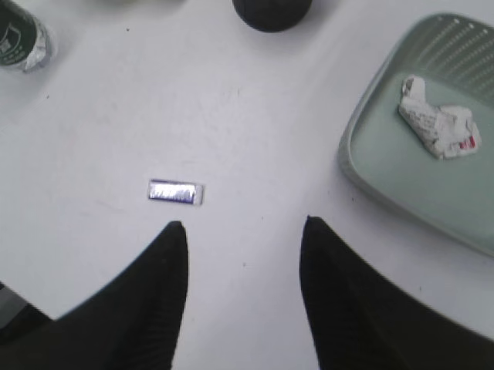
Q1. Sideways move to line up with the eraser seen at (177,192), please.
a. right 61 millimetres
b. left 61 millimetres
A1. b

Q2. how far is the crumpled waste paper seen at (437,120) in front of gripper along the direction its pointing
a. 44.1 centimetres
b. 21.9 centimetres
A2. b

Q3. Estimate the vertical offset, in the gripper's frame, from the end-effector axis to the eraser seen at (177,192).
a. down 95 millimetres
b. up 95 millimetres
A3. a

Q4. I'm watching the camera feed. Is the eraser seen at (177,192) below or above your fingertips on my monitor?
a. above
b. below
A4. a

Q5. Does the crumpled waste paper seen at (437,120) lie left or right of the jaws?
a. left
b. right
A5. b

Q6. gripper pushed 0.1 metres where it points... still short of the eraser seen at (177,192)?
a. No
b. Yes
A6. b

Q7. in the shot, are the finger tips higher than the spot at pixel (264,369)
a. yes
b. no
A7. a

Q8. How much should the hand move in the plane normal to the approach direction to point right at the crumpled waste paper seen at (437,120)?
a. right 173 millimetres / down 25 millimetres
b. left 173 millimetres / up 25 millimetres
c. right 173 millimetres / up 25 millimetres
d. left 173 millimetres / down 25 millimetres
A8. a

